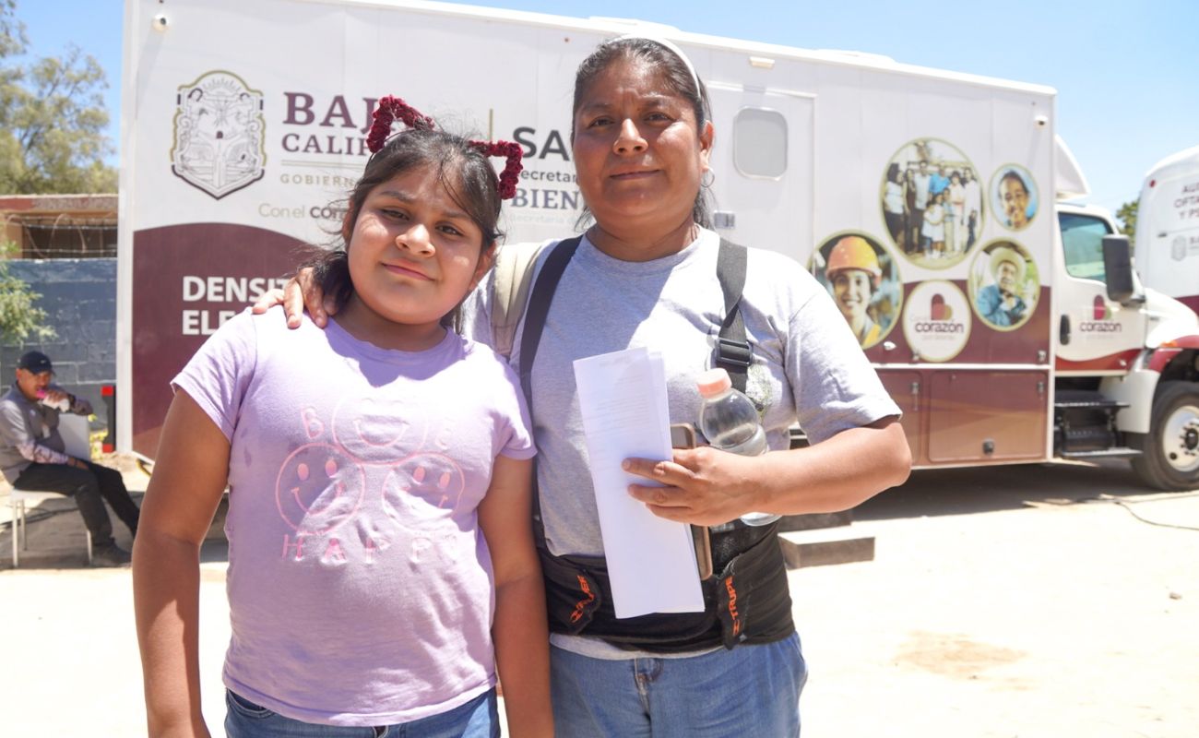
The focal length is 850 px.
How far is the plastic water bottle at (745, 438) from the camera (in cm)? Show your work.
Opposite edges: (707, 370), (776, 522)
Physical size ~ 26.8 cm
Size in pixels = sqrt((776 - 707)**2 + (522 - 370)**2) = 167 px
Distance = focal length * physical size / size in pixels = 850 * 26.8 / 167 = 136.4 cm
